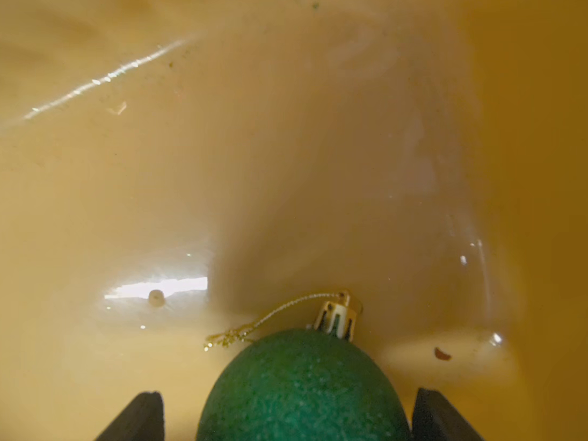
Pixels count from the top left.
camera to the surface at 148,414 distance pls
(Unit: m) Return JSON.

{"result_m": 0.082}

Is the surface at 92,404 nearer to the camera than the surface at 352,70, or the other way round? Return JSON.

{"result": "surface at 352,70"}

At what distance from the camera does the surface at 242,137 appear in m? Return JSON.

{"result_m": 0.103}

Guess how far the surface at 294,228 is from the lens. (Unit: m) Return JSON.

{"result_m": 0.111}

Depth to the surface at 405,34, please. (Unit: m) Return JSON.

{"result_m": 0.097}

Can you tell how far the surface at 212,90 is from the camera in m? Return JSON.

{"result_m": 0.098}

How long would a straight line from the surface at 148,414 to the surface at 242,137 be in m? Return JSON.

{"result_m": 0.070}

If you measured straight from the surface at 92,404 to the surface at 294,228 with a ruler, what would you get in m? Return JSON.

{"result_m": 0.099}

